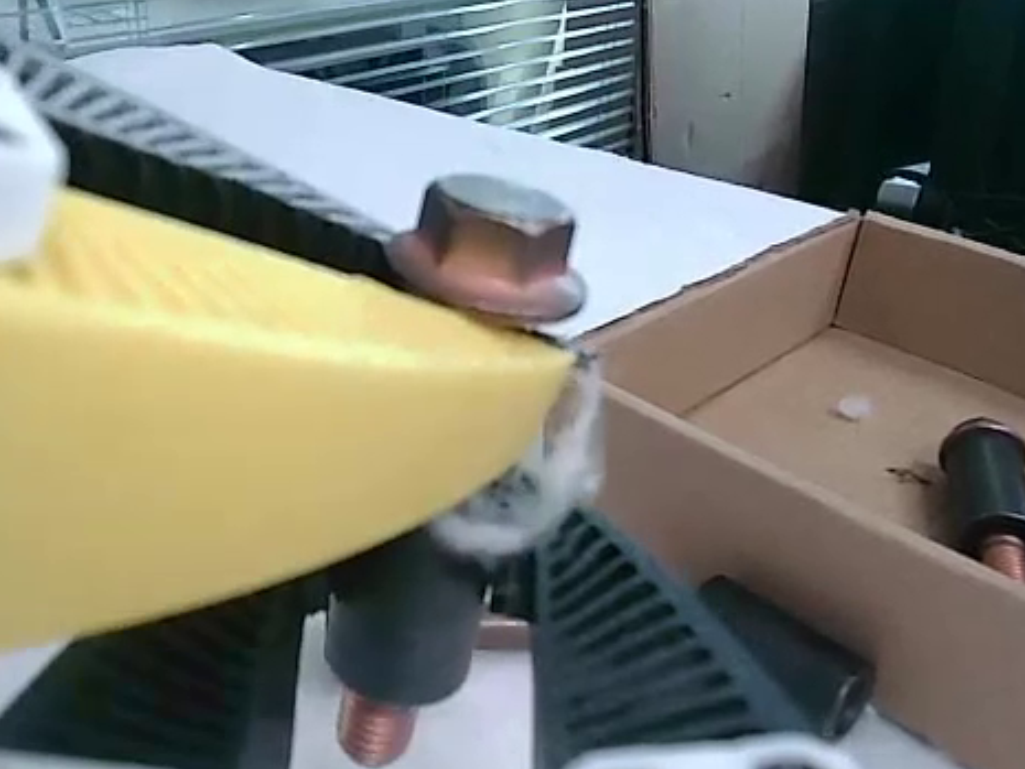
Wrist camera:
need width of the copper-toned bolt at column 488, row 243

1.7 cm.

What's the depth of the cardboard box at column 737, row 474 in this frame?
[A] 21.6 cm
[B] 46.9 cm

A

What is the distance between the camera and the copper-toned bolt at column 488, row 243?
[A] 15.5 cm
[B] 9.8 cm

B

